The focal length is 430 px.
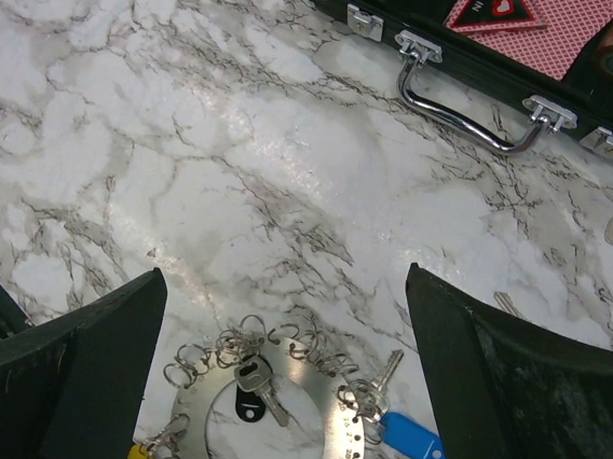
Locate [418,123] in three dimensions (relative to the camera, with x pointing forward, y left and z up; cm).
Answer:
(31.2, -8.3, 7.9)

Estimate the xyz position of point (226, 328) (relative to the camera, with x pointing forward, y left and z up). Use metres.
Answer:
(0.313, 0.059, -0.073)

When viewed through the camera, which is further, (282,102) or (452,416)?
(282,102)

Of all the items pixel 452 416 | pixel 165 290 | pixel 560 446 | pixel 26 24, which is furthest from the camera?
pixel 26 24

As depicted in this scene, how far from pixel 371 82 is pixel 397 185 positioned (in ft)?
0.271

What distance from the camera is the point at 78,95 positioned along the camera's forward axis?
13.82 inches

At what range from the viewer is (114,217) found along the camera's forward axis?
1.097 feet

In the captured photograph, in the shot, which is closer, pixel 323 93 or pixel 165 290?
pixel 165 290

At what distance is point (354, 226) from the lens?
310 mm

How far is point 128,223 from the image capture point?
332 millimetres

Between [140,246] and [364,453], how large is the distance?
22.3cm

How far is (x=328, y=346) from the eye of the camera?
0.302 meters

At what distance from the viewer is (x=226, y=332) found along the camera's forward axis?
0.312 m

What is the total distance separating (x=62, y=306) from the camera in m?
0.331

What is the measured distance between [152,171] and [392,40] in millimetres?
207

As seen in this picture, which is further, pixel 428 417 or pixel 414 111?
pixel 414 111

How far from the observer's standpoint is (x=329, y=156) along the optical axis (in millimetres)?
318

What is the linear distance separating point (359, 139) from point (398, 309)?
127 mm

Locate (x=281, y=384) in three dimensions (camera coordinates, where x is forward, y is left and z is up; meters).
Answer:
(0.303, 0.018, -0.110)

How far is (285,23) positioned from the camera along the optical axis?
33.5 cm

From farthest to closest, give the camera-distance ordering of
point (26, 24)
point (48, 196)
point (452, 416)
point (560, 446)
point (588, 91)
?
point (26, 24) > point (48, 196) > point (588, 91) > point (452, 416) > point (560, 446)

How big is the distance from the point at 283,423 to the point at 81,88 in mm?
314

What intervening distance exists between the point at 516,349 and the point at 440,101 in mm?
268
